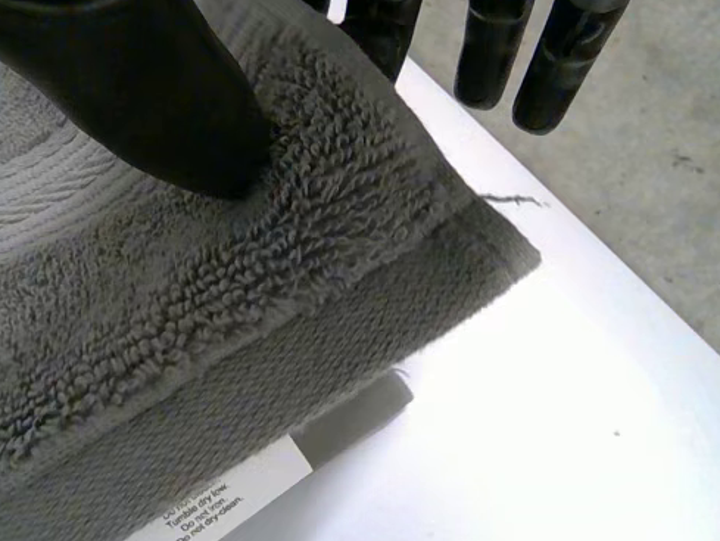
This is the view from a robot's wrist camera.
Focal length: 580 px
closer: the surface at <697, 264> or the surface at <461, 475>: the surface at <461, 475>
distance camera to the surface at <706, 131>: 0.55 m
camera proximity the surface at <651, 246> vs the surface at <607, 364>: the surface at <607, 364>
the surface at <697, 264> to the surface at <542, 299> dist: 0.24 m
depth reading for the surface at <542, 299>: 0.44 m
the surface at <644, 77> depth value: 0.56 m
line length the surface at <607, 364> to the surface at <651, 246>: 0.22 m
